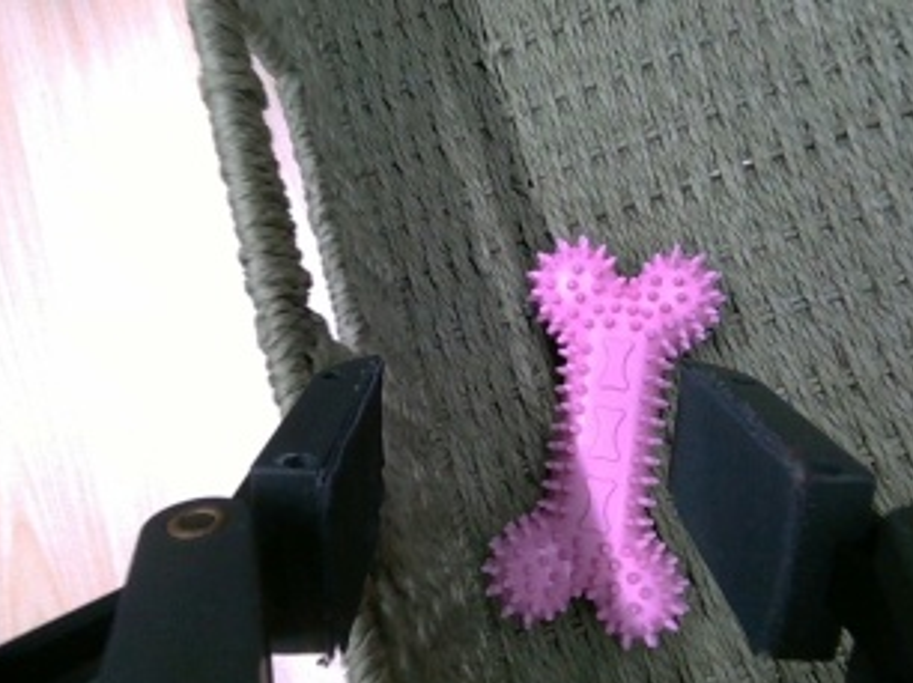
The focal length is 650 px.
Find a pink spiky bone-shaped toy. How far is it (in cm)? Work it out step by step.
Pixel: (607, 442)
Edge pixels: (585, 599), (622, 276)
Size in pixels = sqrt((622 - 585)^2 + (599 - 276)^2) = 325 px
True size: about 9.5 cm
Distance = focal length * true size / size in pixels = 650 * 9.5 / 325 = 19.0 cm
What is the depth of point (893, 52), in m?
0.212
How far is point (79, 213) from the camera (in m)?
0.269
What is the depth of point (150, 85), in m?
0.270
